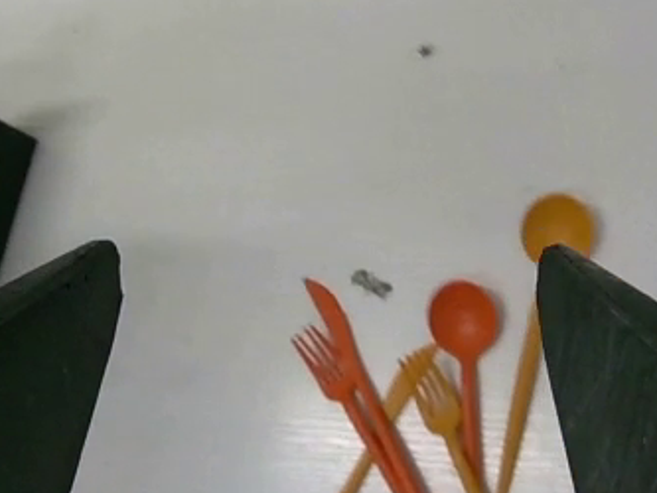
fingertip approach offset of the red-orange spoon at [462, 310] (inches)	6
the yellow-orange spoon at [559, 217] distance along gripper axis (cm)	18
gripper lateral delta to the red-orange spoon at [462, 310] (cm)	7 right
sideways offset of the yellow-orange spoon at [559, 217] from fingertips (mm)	122 right
